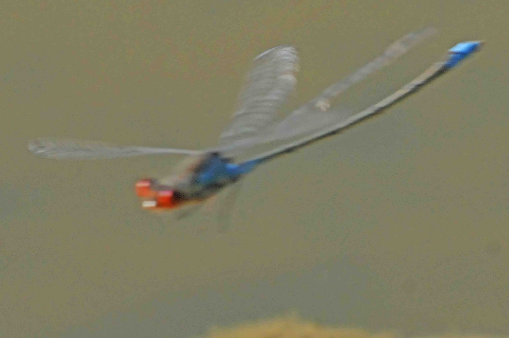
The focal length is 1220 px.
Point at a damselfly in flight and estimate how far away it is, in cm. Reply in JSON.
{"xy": [257, 123], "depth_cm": 10.7}
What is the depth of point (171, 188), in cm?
9.2
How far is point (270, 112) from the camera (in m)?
0.11
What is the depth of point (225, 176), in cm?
10.0
